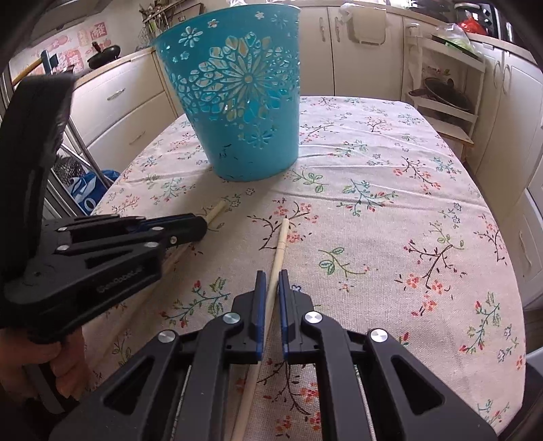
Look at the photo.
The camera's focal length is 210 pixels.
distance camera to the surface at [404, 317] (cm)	9.7
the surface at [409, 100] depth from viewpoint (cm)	68.0
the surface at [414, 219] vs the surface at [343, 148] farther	surface at [343, 148]
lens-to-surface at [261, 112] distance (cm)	14.8
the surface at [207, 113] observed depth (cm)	14.2
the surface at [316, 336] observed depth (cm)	6.9
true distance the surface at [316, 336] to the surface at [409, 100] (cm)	107.2
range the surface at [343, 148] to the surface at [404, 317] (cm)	18.7
